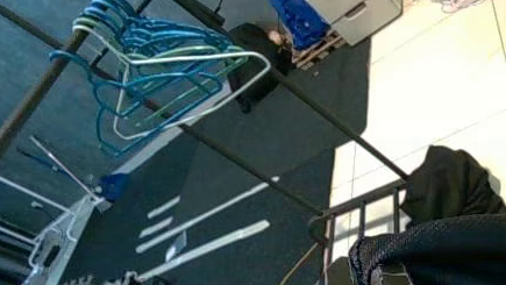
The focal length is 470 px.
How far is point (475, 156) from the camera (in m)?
1.185
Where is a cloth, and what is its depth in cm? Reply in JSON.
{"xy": [450, 186], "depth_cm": 105.6}
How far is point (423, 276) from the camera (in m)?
0.109
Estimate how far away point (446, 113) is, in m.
1.346
